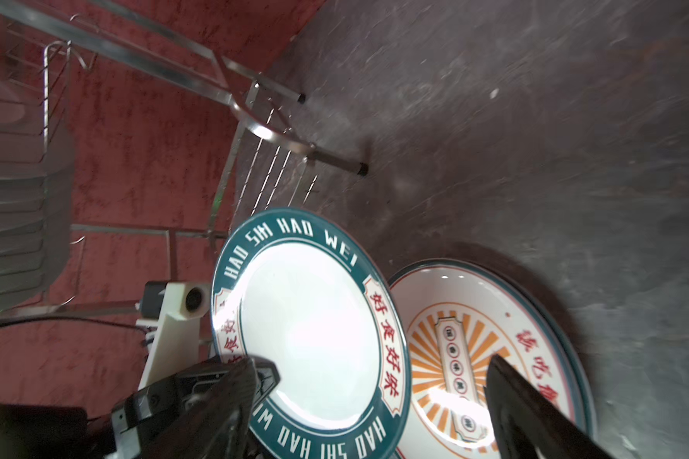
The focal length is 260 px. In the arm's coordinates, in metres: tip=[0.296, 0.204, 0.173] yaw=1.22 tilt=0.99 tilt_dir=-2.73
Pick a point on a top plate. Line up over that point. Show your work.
Top plate: at (303, 308)
Going straight down, the gripper lands at: (506, 323)
Gap right in the picture ≈ -0.110 m
Gap up in the picture ≈ 0.011 m
Picture right, in the arm's axes = (cos(yaw), sin(yaw)) = (cos(1.22), sin(1.22)) = (0.344, 0.939)
Picture up, in the arm's axes = (-sin(yaw), cos(yaw)) = (-0.939, 0.344)
Move = gap right × picture right + gap up × picture up = -0.110 × (0.344, 0.939) + 0.011 × (-0.939, 0.344) = (-0.048, -0.100) m
New position = tip + move = (0.296, 0.204) + (-0.048, -0.100) = (0.248, 0.104) m
Distance to move = √((-0.048)² + (-0.100)²) = 0.111 m
Already lined up (within 0.02 m)? 0.111 ≥ 0.02, so no
